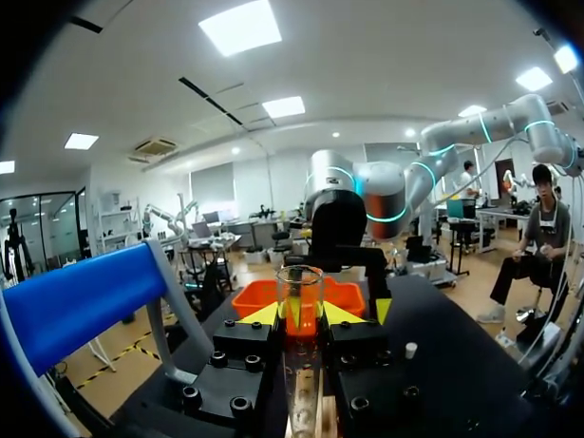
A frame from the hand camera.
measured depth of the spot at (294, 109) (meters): 2.938
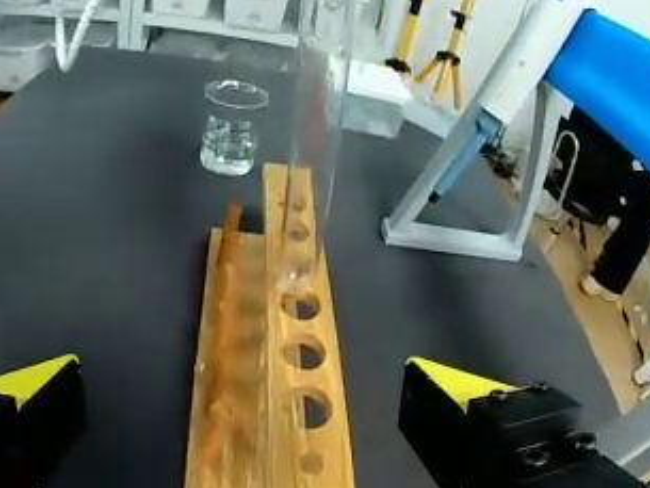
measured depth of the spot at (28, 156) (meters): 0.391
